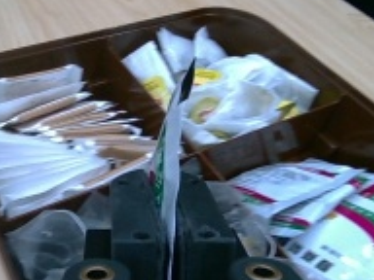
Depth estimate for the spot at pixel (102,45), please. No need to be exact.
Maybe 32 centimetres.
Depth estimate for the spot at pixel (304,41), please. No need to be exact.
Maybe 48 centimetres.
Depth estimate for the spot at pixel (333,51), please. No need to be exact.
Maybe 47 centimetres.
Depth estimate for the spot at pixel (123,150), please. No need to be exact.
Maybe 25 centimetres.
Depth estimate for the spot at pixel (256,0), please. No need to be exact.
Maybe 53 centimetres.
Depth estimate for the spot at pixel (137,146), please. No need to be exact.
Maybe 25 centimetres.
